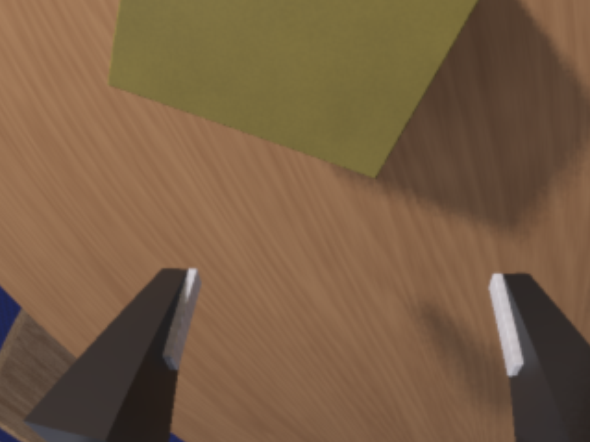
### Is it more than 20 inches from the camera to point (41, 313)? True or false?
False.

### Give the depth of the block located at (291, 2) relative to the camera. In inches, please. No need to be exact.
Around 3 inches.

### Estimate depth: point (272, 169). In inches, please. No need to be exact.
Around 7 inches.

